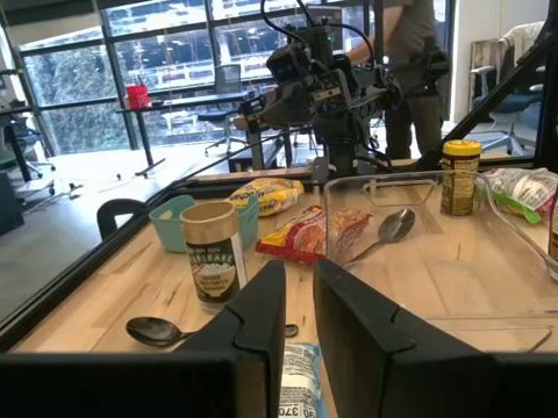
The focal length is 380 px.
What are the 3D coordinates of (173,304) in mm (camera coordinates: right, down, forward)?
(-124, 113, 437)

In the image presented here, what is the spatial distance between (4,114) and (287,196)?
4000 mm

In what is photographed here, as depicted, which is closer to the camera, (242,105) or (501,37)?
(242,105)

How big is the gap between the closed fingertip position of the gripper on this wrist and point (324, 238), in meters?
0.359

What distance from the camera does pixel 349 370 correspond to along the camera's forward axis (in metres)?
0.075

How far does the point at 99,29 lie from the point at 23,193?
201.0 centimetres

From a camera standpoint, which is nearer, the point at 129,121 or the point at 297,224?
the point at 297,224

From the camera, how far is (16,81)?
3.983 metres

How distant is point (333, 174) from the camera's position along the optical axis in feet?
2.455

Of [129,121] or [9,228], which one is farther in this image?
[129,121]

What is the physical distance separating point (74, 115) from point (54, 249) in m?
2.303

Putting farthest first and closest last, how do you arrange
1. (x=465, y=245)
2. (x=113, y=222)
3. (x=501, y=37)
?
(x=501, y=37) > (x=113, y=222) > (x=465, y=245)

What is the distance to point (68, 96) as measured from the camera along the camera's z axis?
4425 mm

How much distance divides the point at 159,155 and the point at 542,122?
4359 millimetres

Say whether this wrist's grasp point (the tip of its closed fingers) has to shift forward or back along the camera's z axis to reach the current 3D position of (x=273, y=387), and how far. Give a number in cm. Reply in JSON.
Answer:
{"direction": "back", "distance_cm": 4.6}

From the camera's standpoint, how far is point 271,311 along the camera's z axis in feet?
0.237

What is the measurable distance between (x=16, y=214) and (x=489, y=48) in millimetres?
4613

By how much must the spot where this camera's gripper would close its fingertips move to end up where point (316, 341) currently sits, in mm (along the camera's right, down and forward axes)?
(29, 106, 247)

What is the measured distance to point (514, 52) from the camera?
301.5cm

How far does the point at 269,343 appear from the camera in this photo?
0.061m

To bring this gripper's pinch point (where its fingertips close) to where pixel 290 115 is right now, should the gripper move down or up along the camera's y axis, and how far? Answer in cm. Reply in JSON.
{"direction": "up", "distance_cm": 15.8}

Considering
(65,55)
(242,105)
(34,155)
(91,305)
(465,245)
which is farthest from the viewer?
(34,155)

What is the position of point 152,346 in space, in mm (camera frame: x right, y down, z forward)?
(-125, 137, 367)

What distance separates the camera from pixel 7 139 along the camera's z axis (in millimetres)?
3998

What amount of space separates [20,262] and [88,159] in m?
2.290

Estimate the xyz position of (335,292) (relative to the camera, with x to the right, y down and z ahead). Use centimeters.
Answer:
(1.2, 1.8, 8.3)

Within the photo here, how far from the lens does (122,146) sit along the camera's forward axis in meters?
4.586
